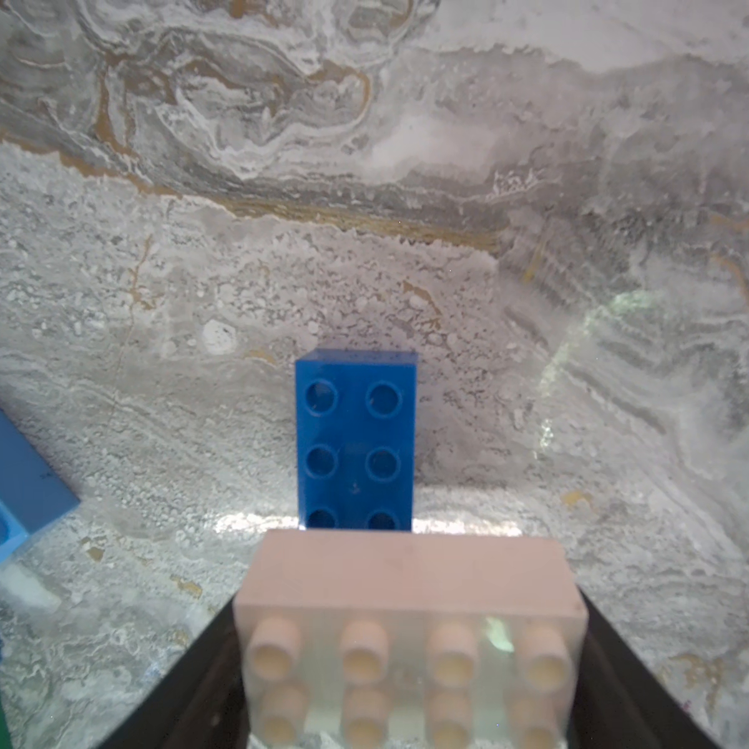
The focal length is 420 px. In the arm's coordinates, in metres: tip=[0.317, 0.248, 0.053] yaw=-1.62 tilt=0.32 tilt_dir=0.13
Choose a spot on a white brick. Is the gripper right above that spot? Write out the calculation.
White brick: pixel (410, 578)
Going straight down, the gripper lands at: (405, 606)
Error right in the image ~ 0.002 m
Error up in the image ~ 0.018 m
Image right, in the arm's axes = (cos(yaw), sin(yaw)) = (cos(-1.62), sin(-1.62)) = (-0.049, -0.999)
Image up, in the arm's axes = (-sin(yaw), cos(yaw)) = (0.999, -0.049)
Move = error right * image right + error up * image up = 0.002 * (-0.049, -0.999) + 0.018 * (0.999, -0.049) = (0.018, -0.003) m
Goal = tip + move = (0.317, 0.248) + (0.018, -0.003) = (0.335, 0.245) m
Length of the move = sqrt(0.018**2 + (-0.003)**2) = 0.018 m
Lined up (within 0.02 m)? 0.018 < 0.02, so yes
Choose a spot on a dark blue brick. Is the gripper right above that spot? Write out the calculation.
Dark blue brick: pixel (356, 440)
Going straight down, the gripper lands at: (405, 606)
Error right in the image ~ -0.015 m
Error up in the image ~ 0.030 m
Image right, in the arm's axes = (cos(yaw), sin(yaw)) = (cos(-1.62), sin(-1.62)) = (-0.049, -0.999)
Image up, in the arm's axes = (-sin(yaw), cos(yaw)) = (0.999, -0.049)
Move = error right * image right + error up * image up = -0.015 * (-0.049, -0.999) + 0.030 * (0.999, -0.049) = (0.031, 0.014) m
Goal = tip + move = (0.317, 0.248) + (0.031, 0.014) = (0.348, 0.262) m
Length of the move = sqrt(0.031**2 + 0.014**2) = 0.034 m
Lined up (within 0.02 m)? 0.034 >= 0.02, so no
